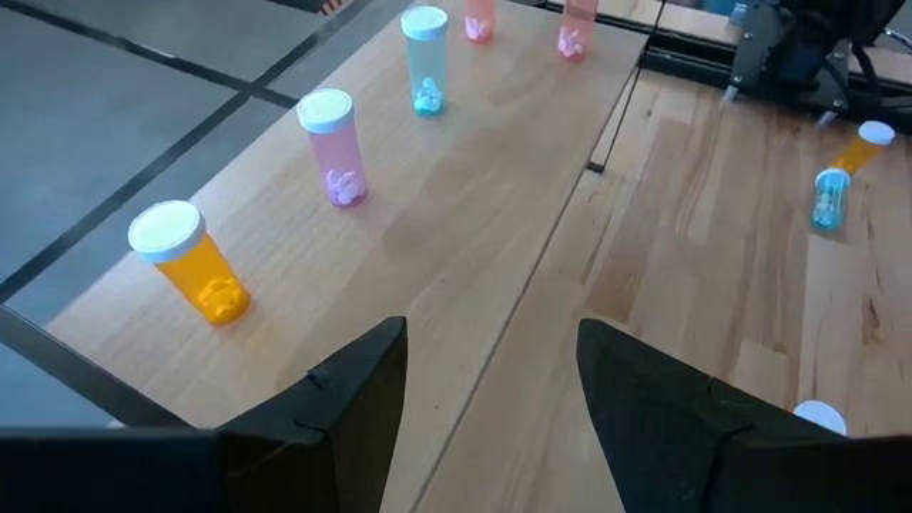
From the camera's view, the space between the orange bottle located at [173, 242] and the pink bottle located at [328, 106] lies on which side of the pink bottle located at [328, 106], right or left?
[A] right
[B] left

[B]

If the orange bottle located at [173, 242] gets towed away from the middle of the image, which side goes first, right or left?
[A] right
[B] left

[B]

